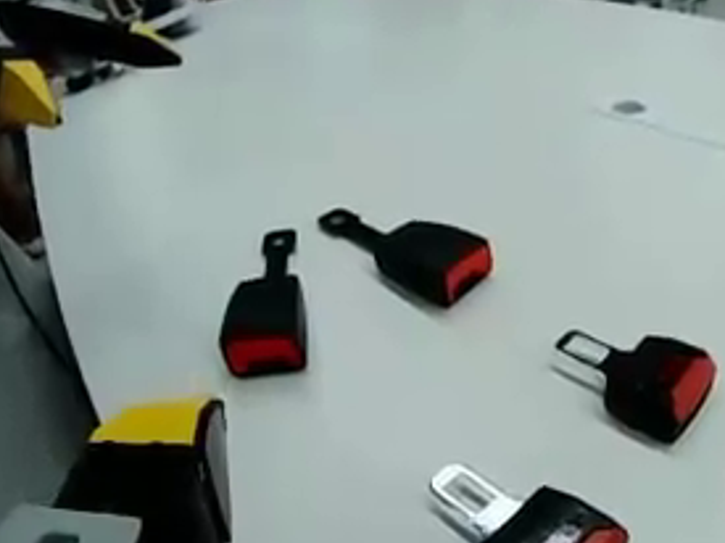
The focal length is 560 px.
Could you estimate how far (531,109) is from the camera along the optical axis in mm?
644

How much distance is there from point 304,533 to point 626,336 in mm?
220

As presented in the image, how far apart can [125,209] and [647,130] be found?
1.920 feet

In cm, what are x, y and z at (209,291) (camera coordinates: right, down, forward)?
(-12.1, 1.8, 42.8)

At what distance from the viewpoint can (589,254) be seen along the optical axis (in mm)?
388

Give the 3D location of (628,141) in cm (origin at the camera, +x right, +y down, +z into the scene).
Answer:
(28.0, -13.6, 53.1)

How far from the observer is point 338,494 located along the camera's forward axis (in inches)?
10.51

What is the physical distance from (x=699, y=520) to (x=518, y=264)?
0.23 metres

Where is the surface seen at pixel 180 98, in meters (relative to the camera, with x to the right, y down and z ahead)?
(-0.326, -0.275, 0.897)

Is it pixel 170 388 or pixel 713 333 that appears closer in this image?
pixel 713 333

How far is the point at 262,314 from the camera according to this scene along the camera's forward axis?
1.136ft

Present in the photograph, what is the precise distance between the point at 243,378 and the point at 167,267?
16.3cm

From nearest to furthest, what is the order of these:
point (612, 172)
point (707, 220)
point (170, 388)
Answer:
1. point (170, 388)
2. point (707, 220)
3. point (612, 172)

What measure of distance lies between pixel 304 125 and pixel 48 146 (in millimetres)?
461

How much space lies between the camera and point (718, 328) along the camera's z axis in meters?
0.30

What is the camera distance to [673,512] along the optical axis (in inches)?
8.45

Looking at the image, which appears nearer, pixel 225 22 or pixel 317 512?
pixel 317 512

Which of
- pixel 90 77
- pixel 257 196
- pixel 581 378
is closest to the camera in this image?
pixel 581 378

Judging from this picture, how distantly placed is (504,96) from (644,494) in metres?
0.58

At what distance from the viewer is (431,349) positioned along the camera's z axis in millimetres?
341

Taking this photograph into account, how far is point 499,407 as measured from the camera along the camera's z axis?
29.4cm

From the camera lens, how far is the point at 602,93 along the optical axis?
0.66 meters

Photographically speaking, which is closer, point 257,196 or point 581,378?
point 581,378
